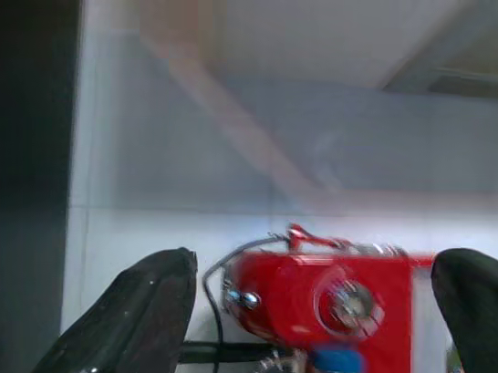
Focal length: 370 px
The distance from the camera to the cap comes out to 9.9 in.
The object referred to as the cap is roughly 1.3 in long.
